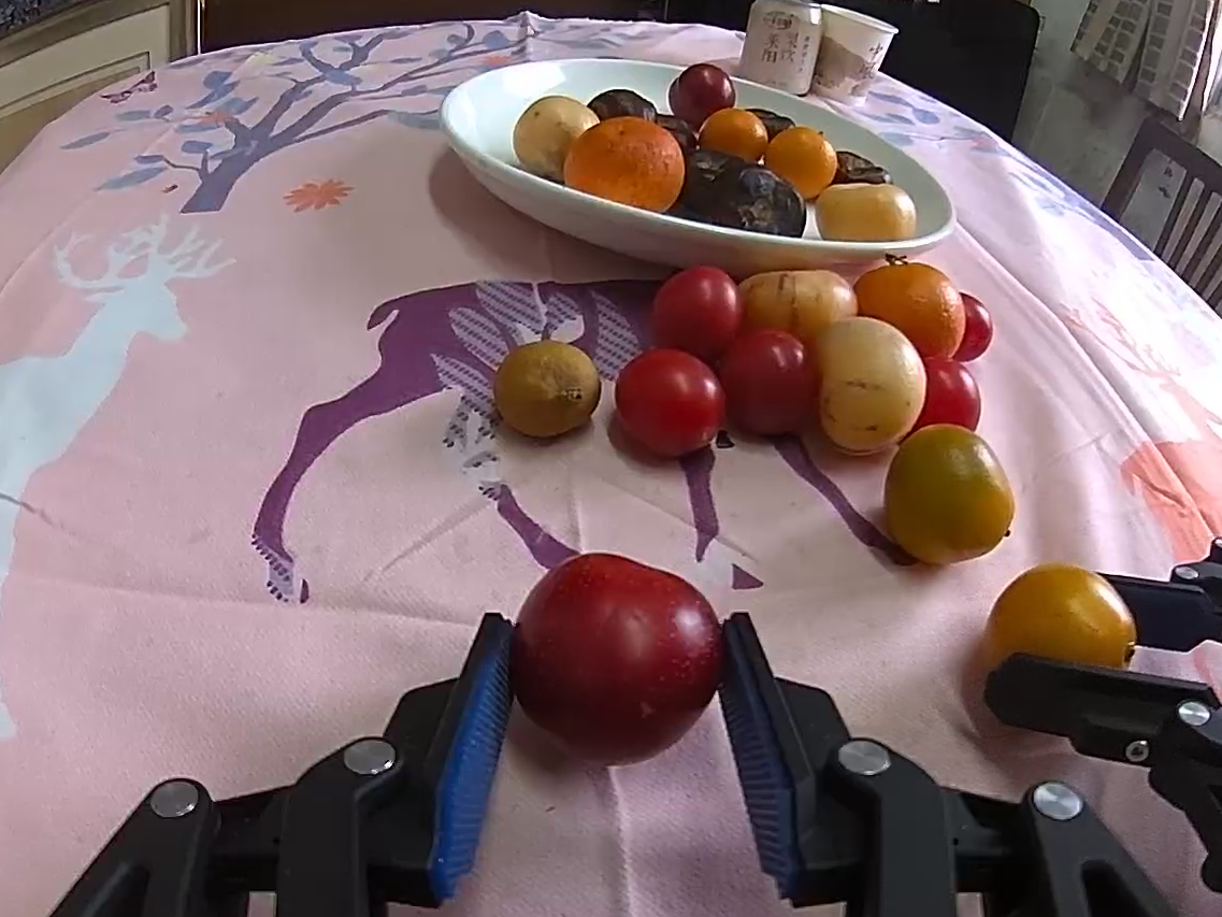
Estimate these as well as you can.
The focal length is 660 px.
1. From this photo, how wide is the dark red plum, in cm?
3.6
2. distance from the white oval dish at pixel (x=517, y=177) to the paper cup at pixel (x=856, y=54), in cm?
43.2
3. What distance is the white oval dish from the camera at, in cm?
21.8
4. Please tell me the depth of the paper cup as seen from the camera. Use cm.
46.4
5. From where this photo was taken, how far away is the dark red plum, in cm?
10.3
6. Depth to the can, please. Use cm.
45.7
